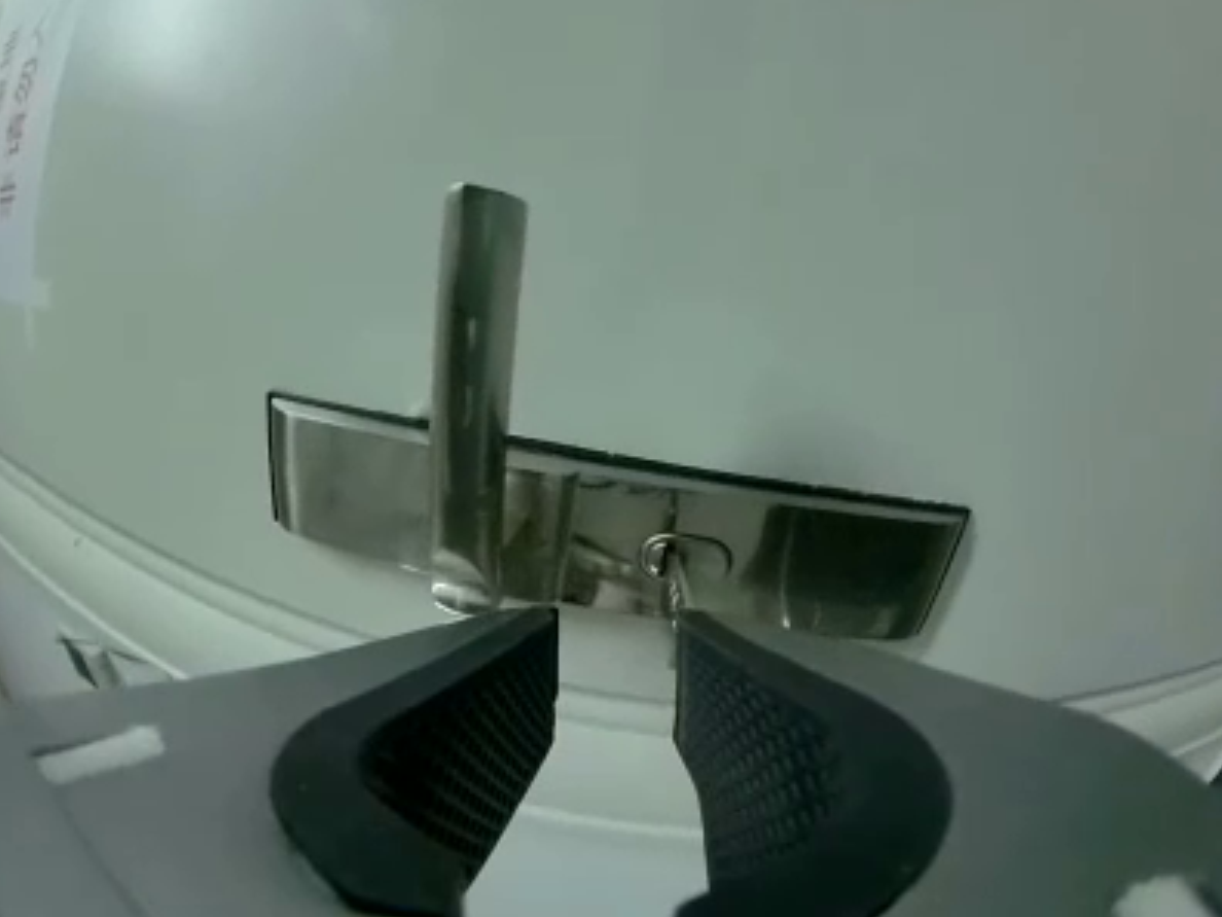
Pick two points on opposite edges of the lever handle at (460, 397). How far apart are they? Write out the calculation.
Physical span: about 2.3 cm
Edges: (433, 395), (510, 401)
Span in the image = sqrt((510 - 433)^2 + (401 - 395)^2) = 77 px
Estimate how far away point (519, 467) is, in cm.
18.2
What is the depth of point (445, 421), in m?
0.131
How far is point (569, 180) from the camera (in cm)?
16.8
